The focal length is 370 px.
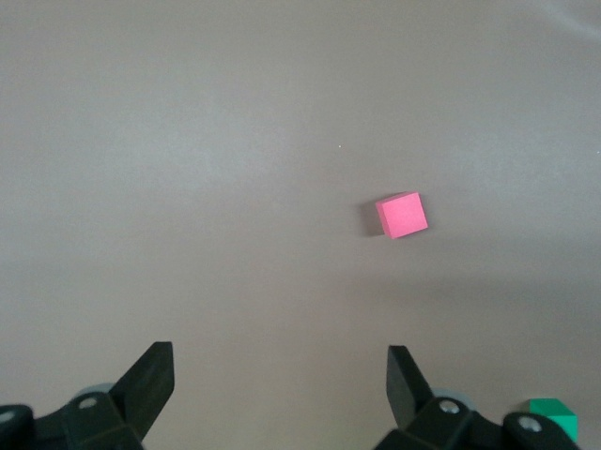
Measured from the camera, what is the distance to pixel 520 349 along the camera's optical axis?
651 millimetres

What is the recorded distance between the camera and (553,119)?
1.981ft

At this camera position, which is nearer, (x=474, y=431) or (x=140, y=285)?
(x=474, y=431)

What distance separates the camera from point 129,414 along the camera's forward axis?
116mm

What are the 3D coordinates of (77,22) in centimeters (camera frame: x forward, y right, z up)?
(61.3, -38.4, 35.1)

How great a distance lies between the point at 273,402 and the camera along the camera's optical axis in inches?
26.73

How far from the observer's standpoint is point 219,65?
613 mm

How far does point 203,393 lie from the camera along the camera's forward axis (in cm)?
68.2

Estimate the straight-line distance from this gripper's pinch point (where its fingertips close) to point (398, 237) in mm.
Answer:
449

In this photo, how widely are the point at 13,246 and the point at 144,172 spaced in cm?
28.4

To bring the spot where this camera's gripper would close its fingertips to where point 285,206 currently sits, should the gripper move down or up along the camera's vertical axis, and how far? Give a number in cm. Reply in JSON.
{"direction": "up", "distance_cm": 10.1}

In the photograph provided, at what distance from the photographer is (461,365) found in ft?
2.16

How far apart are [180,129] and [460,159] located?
1.584ft

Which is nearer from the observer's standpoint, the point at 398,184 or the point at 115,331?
the point at 398,184

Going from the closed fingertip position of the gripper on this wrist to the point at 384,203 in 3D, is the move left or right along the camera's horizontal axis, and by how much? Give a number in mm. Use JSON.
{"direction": "right", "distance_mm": 139}

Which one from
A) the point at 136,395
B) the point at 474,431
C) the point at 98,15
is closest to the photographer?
the point at 474,431

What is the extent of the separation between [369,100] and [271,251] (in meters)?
0.31

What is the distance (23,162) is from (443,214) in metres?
0.75

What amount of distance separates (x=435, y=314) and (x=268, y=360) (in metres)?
0.32

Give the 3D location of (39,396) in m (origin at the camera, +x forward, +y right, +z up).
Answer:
(0.694, -0.506, -0.322)

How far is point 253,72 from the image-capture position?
24.11 inches

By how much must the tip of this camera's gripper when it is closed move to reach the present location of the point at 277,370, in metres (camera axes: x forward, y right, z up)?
(0.507, -0.038, -0.200)

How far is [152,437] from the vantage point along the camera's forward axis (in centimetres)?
69.6

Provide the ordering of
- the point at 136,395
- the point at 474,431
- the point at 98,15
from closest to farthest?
1. the point at 474,431
2. the point at 136,395
3. the point at 98,15

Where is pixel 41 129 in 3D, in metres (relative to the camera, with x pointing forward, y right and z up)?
(0.636, -0.461, 0.175)

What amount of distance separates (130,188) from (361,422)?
60.0 centimetres

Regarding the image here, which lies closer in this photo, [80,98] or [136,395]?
[136,395]
